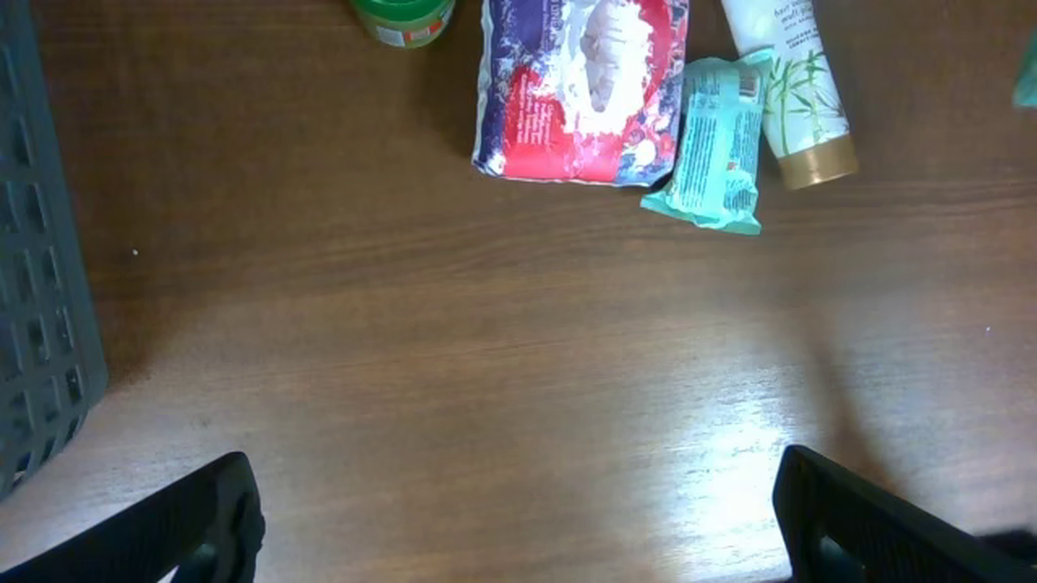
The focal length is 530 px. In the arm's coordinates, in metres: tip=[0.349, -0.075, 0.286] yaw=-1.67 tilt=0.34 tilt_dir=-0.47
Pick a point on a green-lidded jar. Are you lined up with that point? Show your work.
Green-lidded jar: at (405, 23)
Where the gripper would land: (468, 282)
Error right in the picture ≈ -0.037 m
Error up in the picture ≈ 0.155 m
Picture right, in the arm's axes = (cos(yaw), sin(yaw)) = (cos(-1.67), sin(-1.67)) = (-0.099, -0.995)
Picture up, in the arm's axes = (-sin(yaw), cos(yaw)) = (0.995, -0.099)
Move = error right * picture right + error up * picture up = -0.037 * (-0.099, -0.995) + 0.155 * (0.995, -0.099) = (0.158, 0.021) m
New position = tip + move = (0.349, -0.075) + (0.158, 0.021) = (0.507, -0.054) m
Distance to move = sqrt(0.158^2 + 0.021^2) = 0.159 m
Lined up (within 0.02 m)? 0.159 >= 0.02, so no
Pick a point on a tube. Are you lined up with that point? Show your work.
Tube: at (819, 151)
Where the gripper would land: (468, 282)
Error right in the picture ≈ 0.237 m
Error up in the picture ≈ 0.095 m
Picture right, in the arm's axes = (cos(yaw), sin(yaw)) = (cos(-1.67), sin(-1.67)) = (-0.099, -0.995)
Picture up, in the arm's axes = (-sin(yaw), cos(yaw)) = (0.995, -0.099)
Move = error right * picture right + error up * picture up = 0.237 * (-0.099, -0.995) + 0.095 * (0.995, -0.099) = (0.071, -0.245) m
New position = tip + move = (0.349, -0.075) + (0.071, -0.245) = (0.420, -0.320) m
Distance to move = sqrt(0.071^2 + (-0.245)^2) = 0.255 m
Lined up (within 0.02 m)? 0.255 >= 0.02, so no
